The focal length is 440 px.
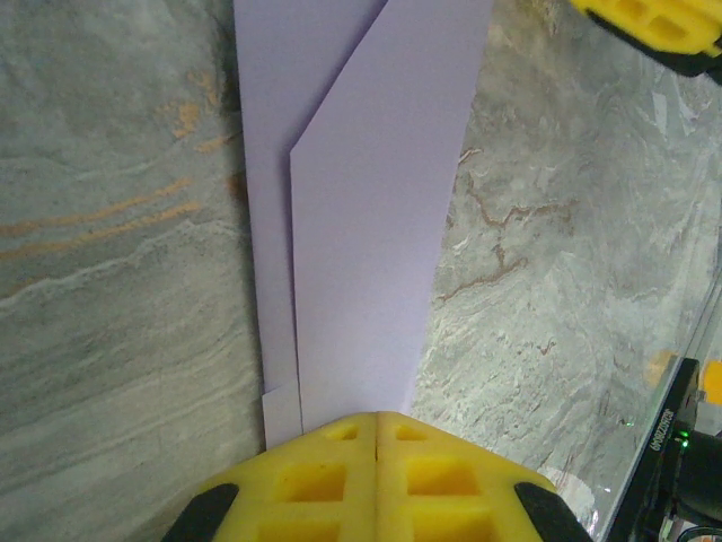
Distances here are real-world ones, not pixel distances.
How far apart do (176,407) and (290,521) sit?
2.4 centimetres

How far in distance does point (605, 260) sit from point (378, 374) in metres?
0.152

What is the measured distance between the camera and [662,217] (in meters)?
0.270

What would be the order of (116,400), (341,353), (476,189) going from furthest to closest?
(476,189), (341,353), (116,400)

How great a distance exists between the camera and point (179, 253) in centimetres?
6.4

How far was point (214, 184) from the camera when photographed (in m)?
0.067

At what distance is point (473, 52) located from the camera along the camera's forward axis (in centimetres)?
10.8

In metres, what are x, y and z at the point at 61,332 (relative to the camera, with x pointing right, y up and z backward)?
(-0.038, -0.008, -0.055)

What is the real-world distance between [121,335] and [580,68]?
0.170m

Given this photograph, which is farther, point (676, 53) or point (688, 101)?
point (688, 101)

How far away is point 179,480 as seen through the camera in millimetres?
68

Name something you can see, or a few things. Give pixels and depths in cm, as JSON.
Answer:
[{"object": "paper", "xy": [372, 226], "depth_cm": 8.9}]

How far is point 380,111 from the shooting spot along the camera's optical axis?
87 mm

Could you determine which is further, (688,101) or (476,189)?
(688,101)

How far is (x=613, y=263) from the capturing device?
209 mm

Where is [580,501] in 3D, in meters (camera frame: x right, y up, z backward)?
(0.104, -0.111, -0.212)

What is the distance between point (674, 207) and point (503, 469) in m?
0.298

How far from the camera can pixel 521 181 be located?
0.136 meters
